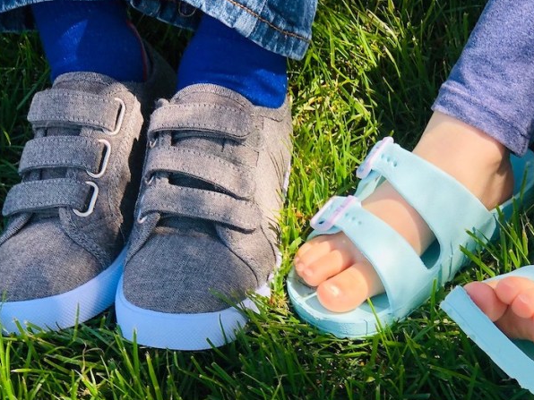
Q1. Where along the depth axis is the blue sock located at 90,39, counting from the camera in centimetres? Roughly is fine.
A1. 88

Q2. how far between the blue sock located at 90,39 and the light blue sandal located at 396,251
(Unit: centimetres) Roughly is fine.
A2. 25

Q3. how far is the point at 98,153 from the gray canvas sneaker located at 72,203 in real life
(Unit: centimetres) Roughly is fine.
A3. 4

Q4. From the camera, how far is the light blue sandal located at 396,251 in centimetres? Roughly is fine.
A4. 79

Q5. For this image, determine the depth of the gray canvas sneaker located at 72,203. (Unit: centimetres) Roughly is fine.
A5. 82

